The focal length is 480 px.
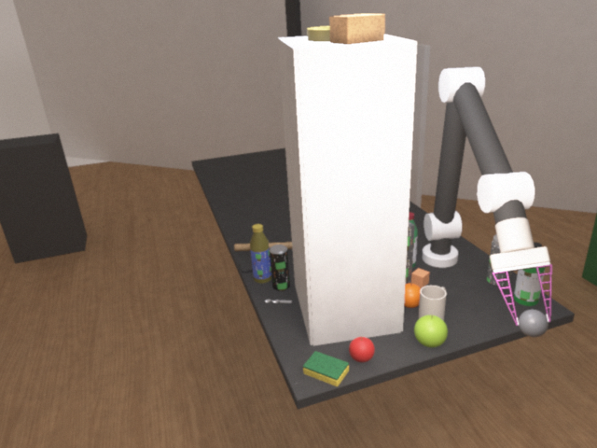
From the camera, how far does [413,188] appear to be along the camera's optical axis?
2.678 meters

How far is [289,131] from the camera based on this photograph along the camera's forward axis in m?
1.113

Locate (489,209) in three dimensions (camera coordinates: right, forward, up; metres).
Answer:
(0.422, 1.034, 0.032)

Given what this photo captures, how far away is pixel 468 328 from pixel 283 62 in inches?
31.70

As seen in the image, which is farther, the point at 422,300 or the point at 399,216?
the point at 422,300

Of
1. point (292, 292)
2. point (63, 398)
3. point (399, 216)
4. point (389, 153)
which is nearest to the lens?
point (389, 153)

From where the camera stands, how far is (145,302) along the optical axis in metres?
2.765

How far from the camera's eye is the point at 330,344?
1189mm

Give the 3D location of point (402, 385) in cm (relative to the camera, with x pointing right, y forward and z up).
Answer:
(45.6, 206.4, -70.4)

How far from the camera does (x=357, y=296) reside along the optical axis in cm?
114.6

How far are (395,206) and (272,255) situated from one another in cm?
44.2

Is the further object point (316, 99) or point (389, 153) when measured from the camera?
point (389, 153)

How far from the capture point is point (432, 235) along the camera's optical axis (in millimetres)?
1443

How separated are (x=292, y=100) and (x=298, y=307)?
23.71 inches

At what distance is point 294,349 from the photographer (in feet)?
3.878

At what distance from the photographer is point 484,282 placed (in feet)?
4.578

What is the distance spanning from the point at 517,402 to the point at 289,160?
1491 mm
